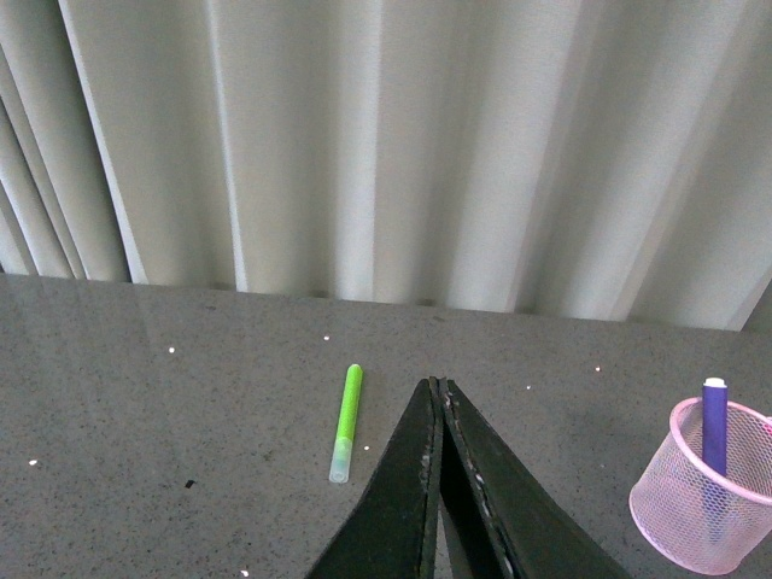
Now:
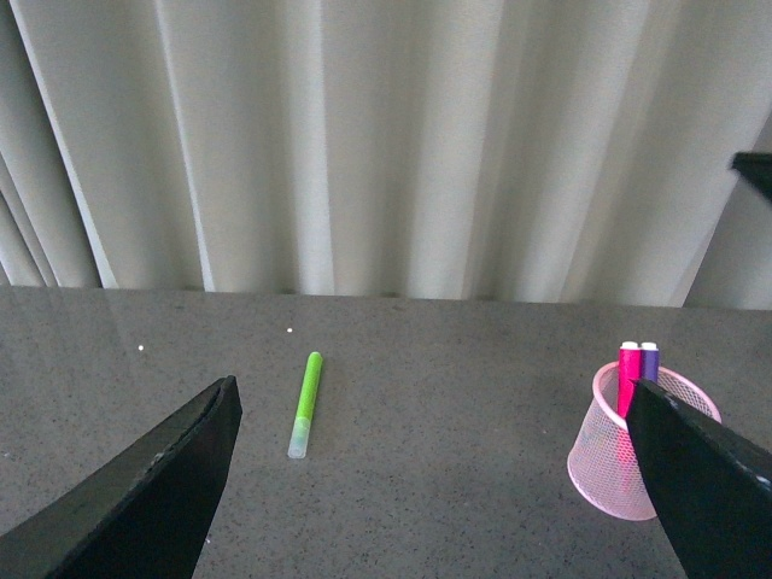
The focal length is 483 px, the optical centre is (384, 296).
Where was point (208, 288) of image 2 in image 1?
[240, 288]
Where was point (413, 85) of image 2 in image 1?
[473, 83]
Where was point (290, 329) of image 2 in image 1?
[326, 337]
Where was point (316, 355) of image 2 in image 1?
[356, 367]
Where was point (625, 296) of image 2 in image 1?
[679, 316]
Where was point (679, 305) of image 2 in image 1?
[738, 329]
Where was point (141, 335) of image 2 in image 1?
[172, 337]
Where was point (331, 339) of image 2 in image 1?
[370, 350]
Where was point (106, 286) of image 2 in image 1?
[136, 281]
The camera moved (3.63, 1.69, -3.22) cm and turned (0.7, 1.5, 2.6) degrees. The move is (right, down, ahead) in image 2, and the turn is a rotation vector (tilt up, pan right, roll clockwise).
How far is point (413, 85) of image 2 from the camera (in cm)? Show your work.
In image 1: (473, 83)
Lens distortion: small
Corrected for the turn = (473, 83) rotated by (-0.7, -1.5, -2.6) degrees = (450, 87)
Disparity in x = 450 − 413 = 37 px
Pixels from centre = 450 − 384 = 66 px
Depth = (focal length × move right − pixels from centre × move ahead) / disparity = (483 × 3.63 − 66 × (-3.22)) / 37 = (1753.29 − (-212.52)) / 37 = 1965.81 / 37 = 53.1 cm
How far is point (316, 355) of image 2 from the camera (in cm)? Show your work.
In image 1: (356, 367)
Lens distortion: small
Corrected for the turn = (356, 367) rotated by (-0.7, -1.5, -2.6) degrees = (347, 375)
Disparity in x = 347 − 316 = 31 px
Pixels from centre = 347 − 384 = -37 px
Depth = (focal length × move right − pixels from centre × move ahead) / disparity = (483 × 3.63 − (-37) × (-3.22)) / 31 = (1753.29 − 119.14) / 31 = 1634.15 / 31 = 52.7 cm
